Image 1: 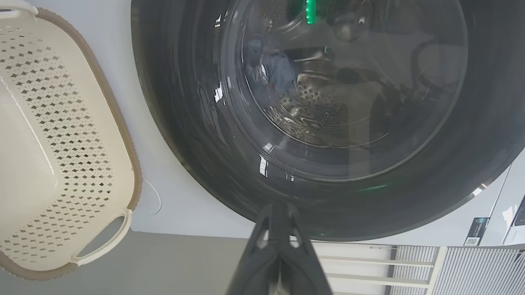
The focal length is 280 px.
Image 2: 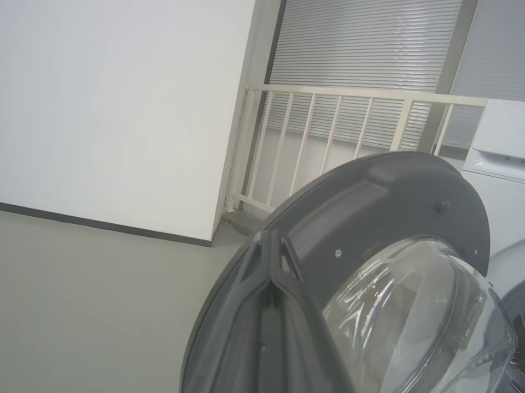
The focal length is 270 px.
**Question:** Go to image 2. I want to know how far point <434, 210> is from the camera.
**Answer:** ~0.251 metres

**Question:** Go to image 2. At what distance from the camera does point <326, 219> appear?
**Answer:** ~0.206 metres

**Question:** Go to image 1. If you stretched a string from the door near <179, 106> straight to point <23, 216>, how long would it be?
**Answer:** ~0.305 metres

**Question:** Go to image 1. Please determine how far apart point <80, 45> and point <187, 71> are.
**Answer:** ~0.154 metres

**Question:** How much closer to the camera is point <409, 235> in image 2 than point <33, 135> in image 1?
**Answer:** 0.209 metres

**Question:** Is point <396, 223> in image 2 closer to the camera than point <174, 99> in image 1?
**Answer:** yes

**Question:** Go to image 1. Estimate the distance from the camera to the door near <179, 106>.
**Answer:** ~0.360 metres

